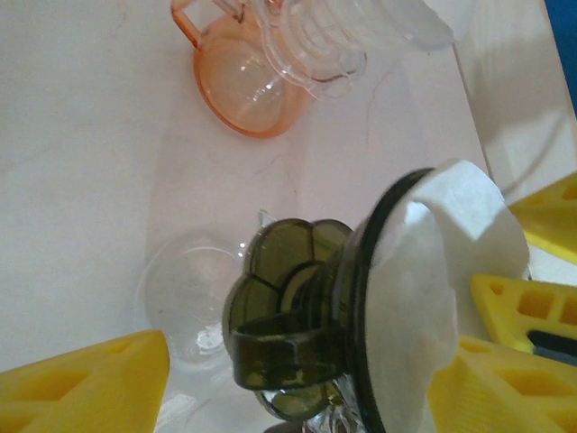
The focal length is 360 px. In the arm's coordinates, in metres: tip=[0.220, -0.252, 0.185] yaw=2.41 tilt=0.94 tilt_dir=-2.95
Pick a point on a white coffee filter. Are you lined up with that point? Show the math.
White coffee filter: pixel (424, 280)
Where the gripper would land if lowered vertically: (295, 348)
Offset right in the image ≈ 0.024 m
Offset up in the image ≈ 0.016 m
Image right, in the arm's axes = (cos(yaw), sin(yaw)) = (cos(2.41), sin(2.41)) = (-0.744, 0.668)
Image up, in the arm's axes = (-sin(yaw), cos(yaw)) = (-0.668, -0.744)
Move = offset right · image right + offset up · image up = 0.024 · (-0.744, 0.668) + 0.016 · (-0.668, -0.744) = (-0.029, 0.004) m
New position = tip + move = (0.220, -0.252) + (-0.029, 0.004) = (0.191, -0.248) m
Length of the move = √((-0.029)² + 0.004²) = 0.029 m
Lined up (within 0.02 m)? 0.029 ≥ 0.02, so no
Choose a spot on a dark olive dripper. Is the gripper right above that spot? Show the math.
Dark olive dripper: pixel (297, 299)
Where the gripper would land if lowered vertically: (295, 348)
Offset right in the image ≈ 0.040 m
Offset up in the image ≈ 0.014 m
Image right, in the arm's axes = (cos(yaw), sin(yaw)) = (cos(2.41), sin(2.41)) = (-0.744, 0.668)
Image up, in the arm's axes = (-sin(yaw), cos(yaw)) = (-0.668, -0.744)
Move = offset right · image right + offset up · image up = 0.040 · (-0.744, 0.668) + 0.014 · (-0.668, -0.744) = (-0.039, 0.016) m
New position = tip + move = (0.220, -0.252) + (-0.039, 0.016) = (0.181, -0.236) m
Length of the move = √((-0.039)² + 0.016²) = 0.042 m
Lined up (within 0.02 m)? 0.042 ≥ 0.02, so no
